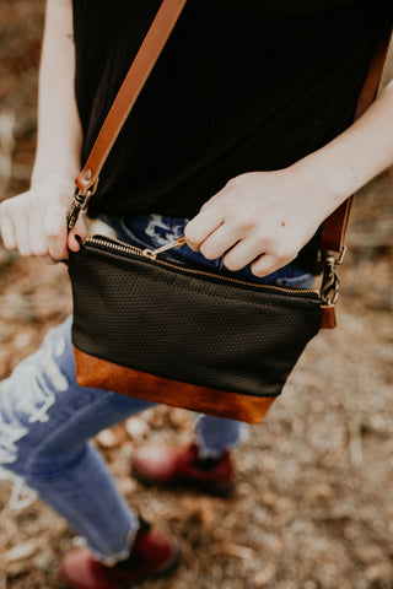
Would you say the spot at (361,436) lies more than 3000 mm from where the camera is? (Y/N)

N

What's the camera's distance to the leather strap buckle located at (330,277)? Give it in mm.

roughly 651 mm

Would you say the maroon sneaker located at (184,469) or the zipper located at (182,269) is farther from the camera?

the maroon sneaker

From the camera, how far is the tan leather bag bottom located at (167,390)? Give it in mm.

roughly 655 mm

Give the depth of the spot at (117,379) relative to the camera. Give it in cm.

roughly 64.8 cm

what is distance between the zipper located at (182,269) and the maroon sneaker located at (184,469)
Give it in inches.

roughly 24.6 in

